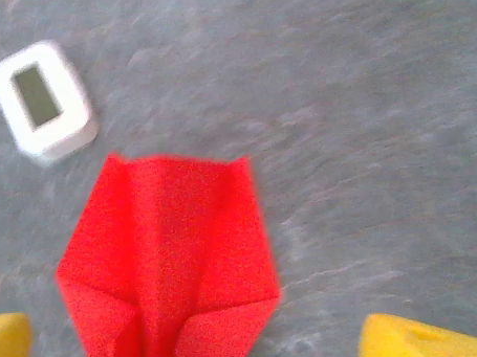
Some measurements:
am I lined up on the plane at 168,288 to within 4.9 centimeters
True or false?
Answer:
False.
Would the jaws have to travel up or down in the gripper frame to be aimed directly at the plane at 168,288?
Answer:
Down.
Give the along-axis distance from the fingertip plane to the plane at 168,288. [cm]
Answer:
11.7 centimeters.
